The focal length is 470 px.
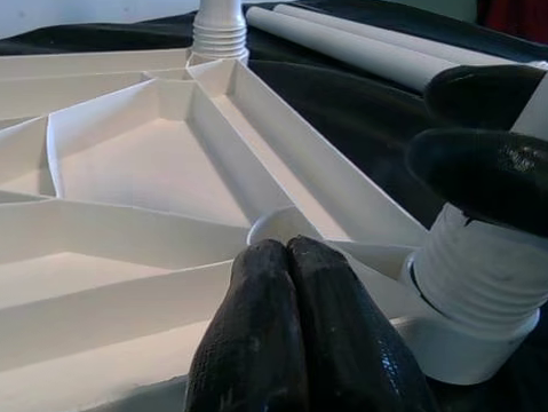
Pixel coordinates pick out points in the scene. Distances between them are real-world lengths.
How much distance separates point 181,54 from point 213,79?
0.034m

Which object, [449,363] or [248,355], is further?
[449,363]

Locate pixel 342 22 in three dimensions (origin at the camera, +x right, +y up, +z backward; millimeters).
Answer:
(84, 226, -583)

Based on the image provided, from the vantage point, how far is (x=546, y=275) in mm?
164

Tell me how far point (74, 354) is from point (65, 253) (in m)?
0.057

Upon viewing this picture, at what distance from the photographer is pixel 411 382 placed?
60mm

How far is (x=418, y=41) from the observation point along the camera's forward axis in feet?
1.680

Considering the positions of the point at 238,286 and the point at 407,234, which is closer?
the point at 238,286

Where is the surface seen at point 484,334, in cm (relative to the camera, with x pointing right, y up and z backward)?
(8.3, -5.1, -18.5)

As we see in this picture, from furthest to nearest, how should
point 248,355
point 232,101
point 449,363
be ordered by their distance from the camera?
1. point 232,101
2. point 449,363
3. point 248,355

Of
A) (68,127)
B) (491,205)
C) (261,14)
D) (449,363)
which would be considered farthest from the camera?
(261,14)

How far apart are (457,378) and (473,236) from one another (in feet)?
0.224

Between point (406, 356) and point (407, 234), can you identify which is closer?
point (406, 356)

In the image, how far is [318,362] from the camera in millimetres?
62

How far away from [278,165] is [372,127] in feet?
0.392

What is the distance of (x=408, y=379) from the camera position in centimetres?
6.1

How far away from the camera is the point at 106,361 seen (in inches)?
6.06

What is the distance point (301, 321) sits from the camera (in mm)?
70

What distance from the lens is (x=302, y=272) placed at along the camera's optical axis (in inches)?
3.07

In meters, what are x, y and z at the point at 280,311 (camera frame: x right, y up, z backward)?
(0.001, -0.015, -0.067)

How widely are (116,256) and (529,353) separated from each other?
0.187m

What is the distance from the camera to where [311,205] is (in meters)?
0.271

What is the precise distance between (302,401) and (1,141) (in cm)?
23.9
